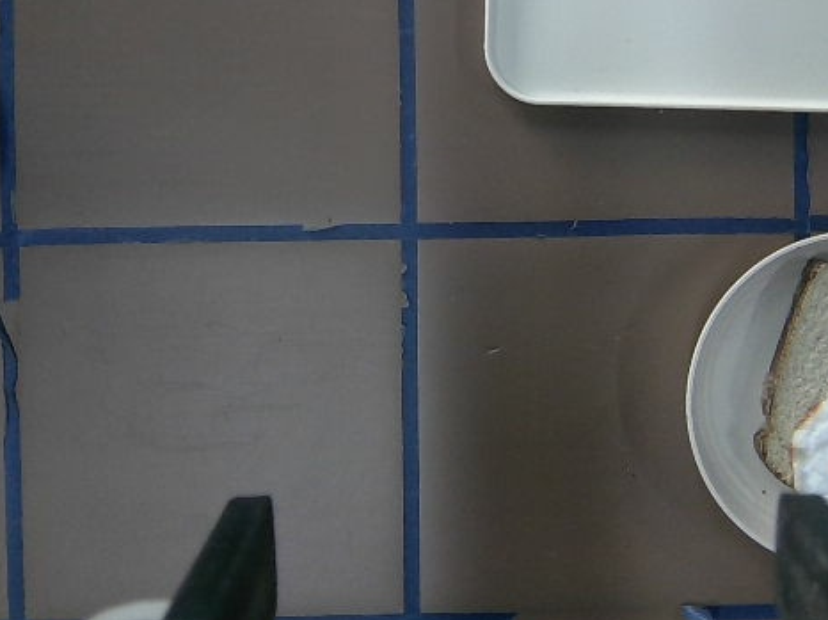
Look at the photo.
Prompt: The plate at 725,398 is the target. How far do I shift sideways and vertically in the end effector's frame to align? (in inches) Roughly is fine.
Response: To line the gripper up with the plate at 725,398 in its own frame, it should move 6 in right and 3 in down.

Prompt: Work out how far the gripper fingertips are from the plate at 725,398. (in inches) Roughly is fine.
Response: The gap from the gripper tips to the plate at 725,398 is around 15 in.

